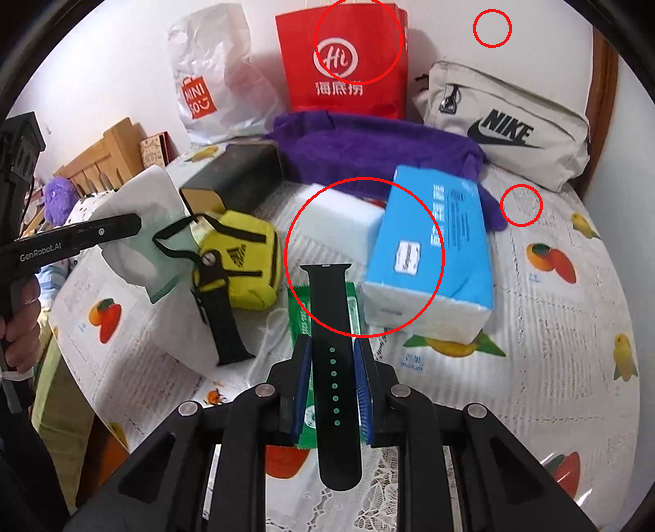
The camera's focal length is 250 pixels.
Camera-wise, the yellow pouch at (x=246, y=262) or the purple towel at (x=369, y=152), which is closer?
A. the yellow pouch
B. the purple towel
A
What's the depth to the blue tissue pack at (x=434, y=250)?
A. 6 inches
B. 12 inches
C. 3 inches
A
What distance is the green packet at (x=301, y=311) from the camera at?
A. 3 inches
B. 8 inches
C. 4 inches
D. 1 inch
B
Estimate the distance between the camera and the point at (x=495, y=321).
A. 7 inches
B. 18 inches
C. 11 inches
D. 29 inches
A
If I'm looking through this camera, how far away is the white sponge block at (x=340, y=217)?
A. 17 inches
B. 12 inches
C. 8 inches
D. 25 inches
C
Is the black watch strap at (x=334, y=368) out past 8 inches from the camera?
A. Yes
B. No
B
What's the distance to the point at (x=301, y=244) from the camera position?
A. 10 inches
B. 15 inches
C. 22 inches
A
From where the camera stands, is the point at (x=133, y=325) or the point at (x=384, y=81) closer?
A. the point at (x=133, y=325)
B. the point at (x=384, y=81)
A
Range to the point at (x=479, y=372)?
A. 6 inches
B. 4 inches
A
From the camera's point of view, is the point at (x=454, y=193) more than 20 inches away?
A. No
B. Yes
A
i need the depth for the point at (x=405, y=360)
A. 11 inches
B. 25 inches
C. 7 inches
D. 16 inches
C
